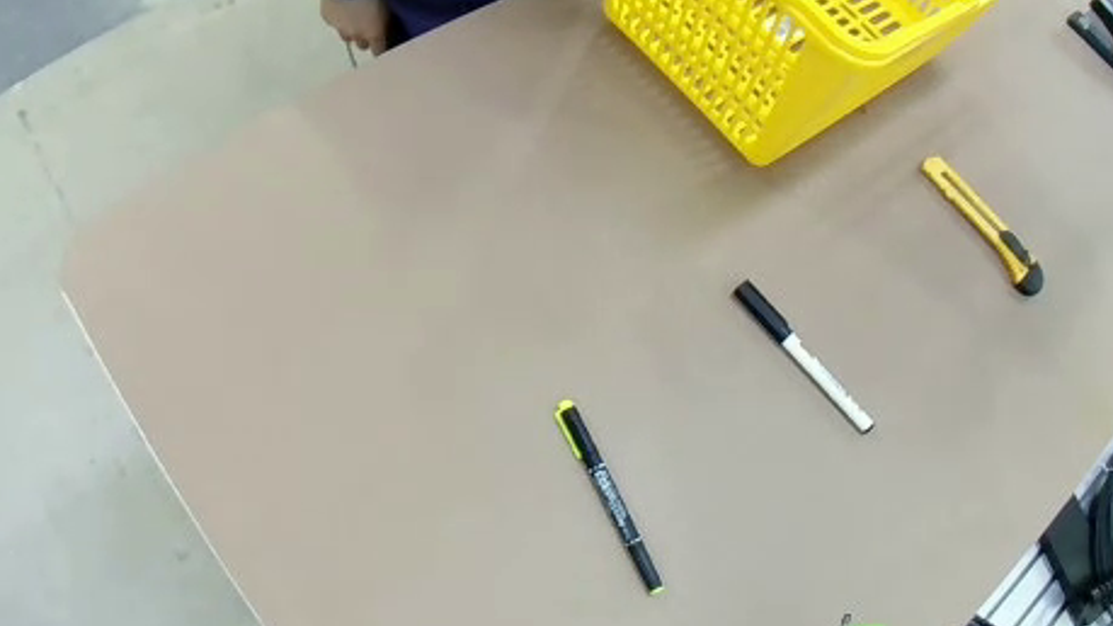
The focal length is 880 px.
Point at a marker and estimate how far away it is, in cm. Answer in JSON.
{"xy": [806, 353], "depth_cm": 59.4}
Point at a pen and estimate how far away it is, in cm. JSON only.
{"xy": [607, 496], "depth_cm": 54.3}
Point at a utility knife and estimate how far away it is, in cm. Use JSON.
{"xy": [983, 224], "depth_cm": 65.7}
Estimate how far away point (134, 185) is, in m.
1.542
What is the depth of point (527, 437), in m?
0.554
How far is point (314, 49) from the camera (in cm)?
170.6
